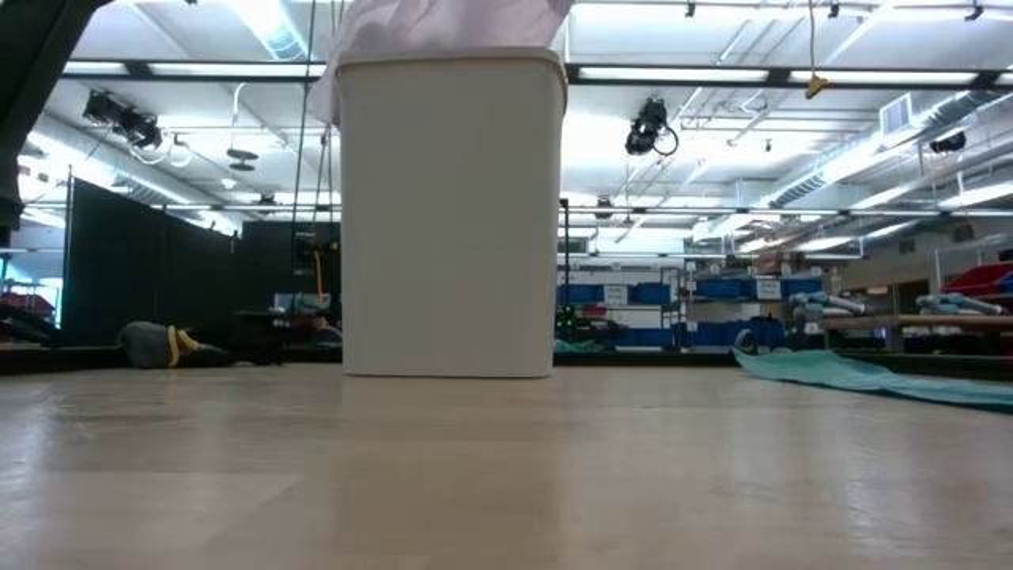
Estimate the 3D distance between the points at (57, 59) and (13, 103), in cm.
5.6
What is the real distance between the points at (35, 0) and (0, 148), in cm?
11.8
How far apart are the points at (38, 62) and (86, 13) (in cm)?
6.5
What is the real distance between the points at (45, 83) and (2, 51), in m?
0.032
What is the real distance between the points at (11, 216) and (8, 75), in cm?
10.8
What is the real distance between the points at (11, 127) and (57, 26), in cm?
8.8
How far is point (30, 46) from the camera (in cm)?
39.7
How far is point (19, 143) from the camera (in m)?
0.416
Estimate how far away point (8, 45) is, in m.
0.393
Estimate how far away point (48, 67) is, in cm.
41.6
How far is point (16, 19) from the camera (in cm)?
39.6
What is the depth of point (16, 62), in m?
0.393
